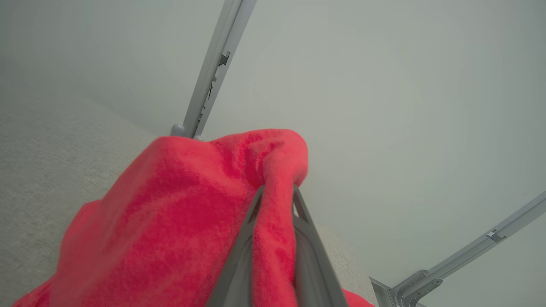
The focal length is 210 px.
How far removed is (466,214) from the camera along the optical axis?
0.64 m

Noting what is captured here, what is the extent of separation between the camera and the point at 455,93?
0.51m

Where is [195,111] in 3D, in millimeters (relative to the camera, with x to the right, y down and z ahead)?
(-229, -176, 627)

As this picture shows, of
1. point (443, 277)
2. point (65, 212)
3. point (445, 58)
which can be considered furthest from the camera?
point (443, 277)

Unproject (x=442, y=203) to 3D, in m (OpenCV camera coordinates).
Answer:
(0.521, 0.101, 0.636)

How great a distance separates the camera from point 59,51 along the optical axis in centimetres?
59.0

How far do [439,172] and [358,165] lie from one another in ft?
0.76

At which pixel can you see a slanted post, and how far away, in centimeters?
(213,72), 57.4 centimeters

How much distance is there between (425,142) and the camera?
56.9cm

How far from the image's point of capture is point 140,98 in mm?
625

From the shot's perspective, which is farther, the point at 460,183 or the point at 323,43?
the point at 460,183

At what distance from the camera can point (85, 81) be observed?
62.0 cm

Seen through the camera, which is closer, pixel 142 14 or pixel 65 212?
pixel 65 212

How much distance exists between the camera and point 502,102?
501 mm

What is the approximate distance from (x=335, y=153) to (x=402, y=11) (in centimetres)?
36.4

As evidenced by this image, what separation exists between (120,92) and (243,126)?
38.5 centimetres

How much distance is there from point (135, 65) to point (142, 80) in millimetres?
42

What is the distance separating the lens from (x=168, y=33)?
1.776ft
